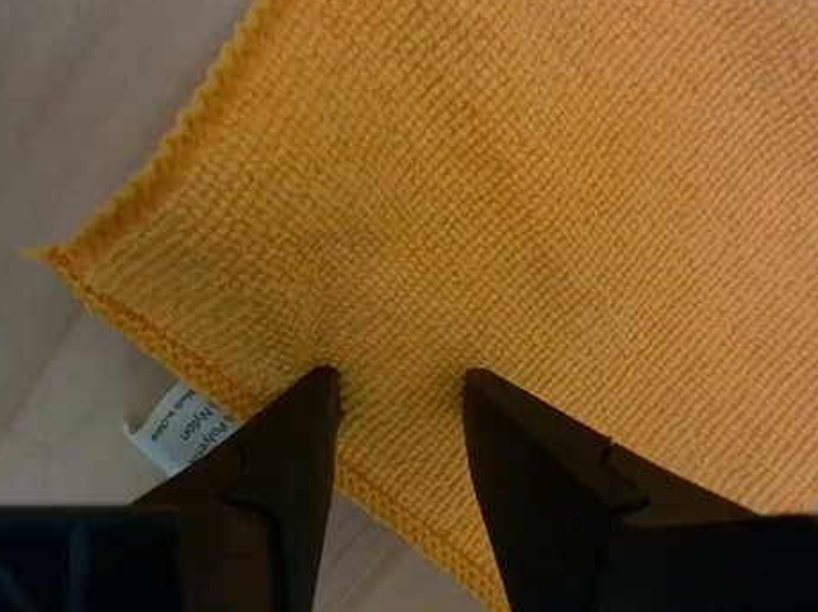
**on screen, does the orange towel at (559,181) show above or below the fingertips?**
above

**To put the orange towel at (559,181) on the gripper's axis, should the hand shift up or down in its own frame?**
up

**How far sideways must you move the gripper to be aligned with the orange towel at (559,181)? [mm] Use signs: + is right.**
+27

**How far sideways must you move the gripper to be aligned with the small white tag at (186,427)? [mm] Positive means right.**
-39

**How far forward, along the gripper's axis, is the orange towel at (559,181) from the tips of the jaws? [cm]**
0.9

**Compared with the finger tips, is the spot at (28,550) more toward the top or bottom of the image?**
bottom

